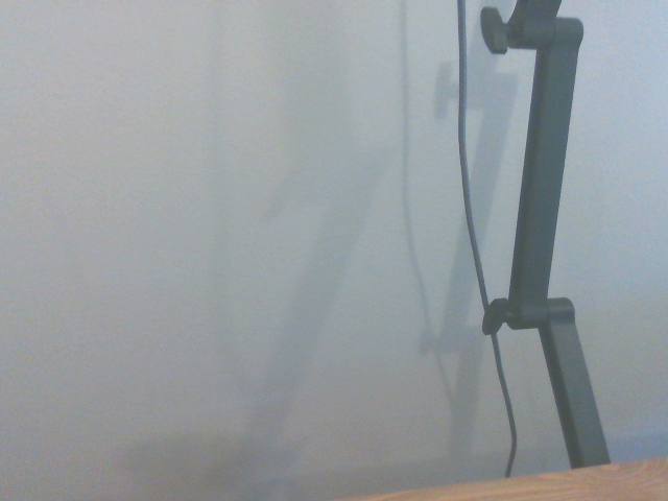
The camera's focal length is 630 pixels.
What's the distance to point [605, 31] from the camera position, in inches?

24.8 in.

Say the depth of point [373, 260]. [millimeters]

Point [373, 260] sits about 688 mm away.

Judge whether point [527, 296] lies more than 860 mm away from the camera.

no

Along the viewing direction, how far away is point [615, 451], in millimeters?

934 mm, roughly.

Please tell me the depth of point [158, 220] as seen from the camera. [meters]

That's 0.613 m.

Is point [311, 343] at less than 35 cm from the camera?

no

